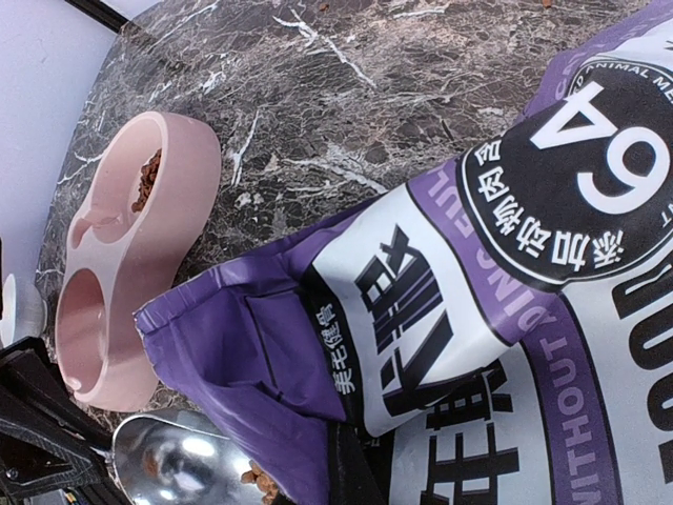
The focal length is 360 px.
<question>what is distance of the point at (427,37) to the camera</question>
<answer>9.0 inches</answer>
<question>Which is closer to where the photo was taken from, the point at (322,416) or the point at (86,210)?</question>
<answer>The point at (322,416)</answer>
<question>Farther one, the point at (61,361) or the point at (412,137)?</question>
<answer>The point at (61,361)</answer>
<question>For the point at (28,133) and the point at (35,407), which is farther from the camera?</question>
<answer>The point at (28,133)</answer>
